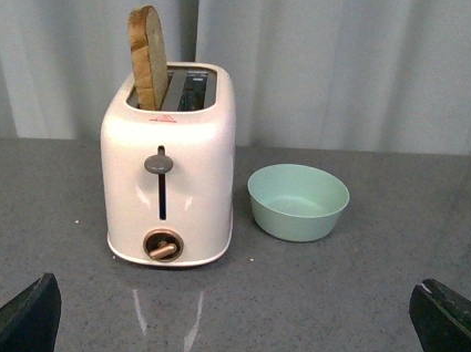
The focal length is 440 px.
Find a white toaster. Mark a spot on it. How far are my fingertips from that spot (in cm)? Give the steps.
Where the fingertips would meet: pixel (231, 293), depth ~ 10.2 cm
White toaster: pixel (166, 157), depth ~ 37.5 cm
Forward = object depth - fingertip depth = 37.5 - 10.2 = 27.3 cm
Right of the fingertips ~ -3.1 cm
Down from the fingertips ~ -5.7 cm
Total distance = sqrt(forward**2 + right**2 + down**2) = sqrt(27.3**2 + (-3.1)**2 + (-5.7)**2) = 28.1 cm
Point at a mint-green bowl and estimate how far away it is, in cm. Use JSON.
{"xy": [299, 202], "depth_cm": 57.8}
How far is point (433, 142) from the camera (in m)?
0.720
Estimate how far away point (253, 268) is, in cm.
47.5
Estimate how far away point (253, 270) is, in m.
0.471
